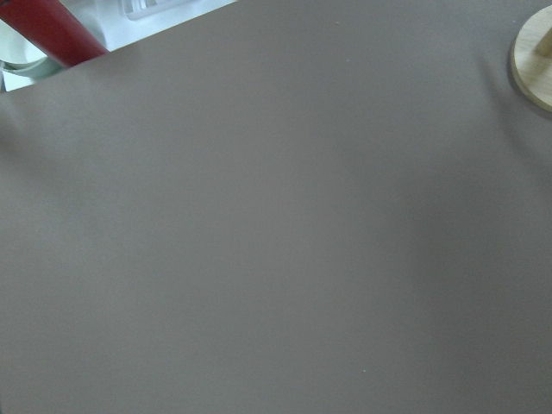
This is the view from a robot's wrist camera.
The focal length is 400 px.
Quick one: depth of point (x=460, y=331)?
39.8 centimeters.
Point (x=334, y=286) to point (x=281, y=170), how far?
14.1 centimeters.
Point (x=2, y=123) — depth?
52.0 centimeters.
